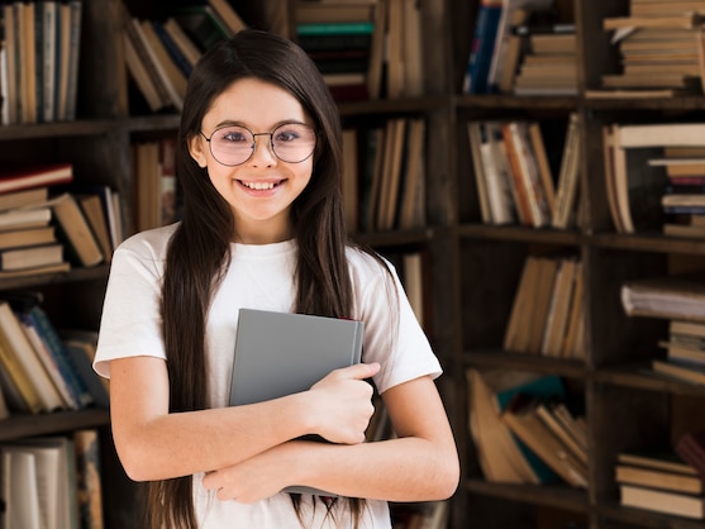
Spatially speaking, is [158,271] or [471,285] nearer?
[158,271]

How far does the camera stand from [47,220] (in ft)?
9.63

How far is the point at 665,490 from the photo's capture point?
10.6 feet

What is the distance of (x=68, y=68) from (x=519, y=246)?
4.57ft

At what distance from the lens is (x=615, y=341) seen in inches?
131

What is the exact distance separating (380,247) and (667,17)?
105 centimetres

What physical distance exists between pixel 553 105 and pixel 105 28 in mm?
1121

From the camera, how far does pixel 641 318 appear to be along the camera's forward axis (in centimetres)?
336

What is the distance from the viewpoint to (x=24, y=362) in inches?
118

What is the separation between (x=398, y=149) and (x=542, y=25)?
50 cm

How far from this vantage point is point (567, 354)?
135 inches

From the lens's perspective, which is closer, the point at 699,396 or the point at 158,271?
the point at 158,271

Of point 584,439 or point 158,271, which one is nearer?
point 158,271

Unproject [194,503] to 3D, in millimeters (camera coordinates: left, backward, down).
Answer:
(198, -1625, 298)

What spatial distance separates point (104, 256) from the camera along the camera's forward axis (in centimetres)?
304

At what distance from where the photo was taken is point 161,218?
10.4 ft

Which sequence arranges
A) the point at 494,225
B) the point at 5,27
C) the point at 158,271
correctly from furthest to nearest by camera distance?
the point at 494,225, the point at 5,27, the point at 158,271

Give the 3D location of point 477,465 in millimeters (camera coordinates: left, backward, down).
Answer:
(-353, -3661, 565)

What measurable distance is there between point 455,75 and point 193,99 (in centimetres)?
198

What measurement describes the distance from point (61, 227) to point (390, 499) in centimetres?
161

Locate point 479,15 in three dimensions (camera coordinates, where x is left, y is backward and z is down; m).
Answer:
(-0.34, -3.47, -0.66)

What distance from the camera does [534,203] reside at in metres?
3.41

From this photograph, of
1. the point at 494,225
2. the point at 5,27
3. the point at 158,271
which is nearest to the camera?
the point at 158,271
